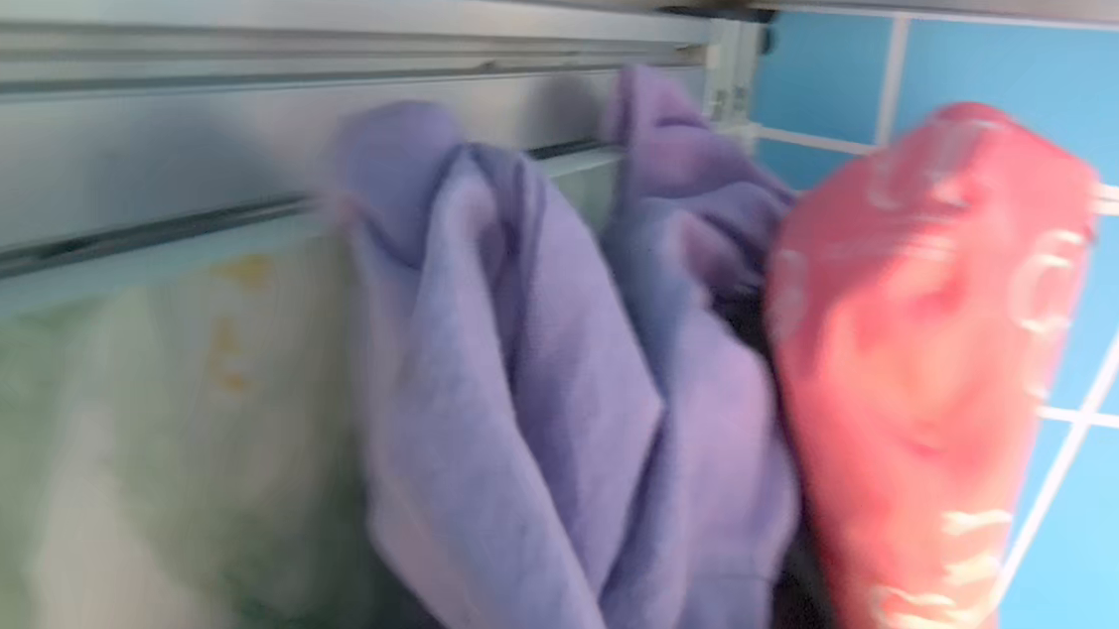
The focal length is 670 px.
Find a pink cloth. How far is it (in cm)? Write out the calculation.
Pixel: (932, 253)
Endpoints: (778, 373), (1036, 432)
Size in the image = √((1036 − 778)² + (432 − 373)²) = 265 px
Actual size ≈ 6.5 cm
Depth = focal length × actual size ÷ size in the image = 670 × 6.5 ÷ 265 = 16.4 cm
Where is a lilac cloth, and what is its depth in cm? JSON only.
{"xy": [648, 547], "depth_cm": 13.4}
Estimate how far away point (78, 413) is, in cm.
10.2
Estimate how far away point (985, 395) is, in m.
0.167
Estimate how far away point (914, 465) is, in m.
0.171
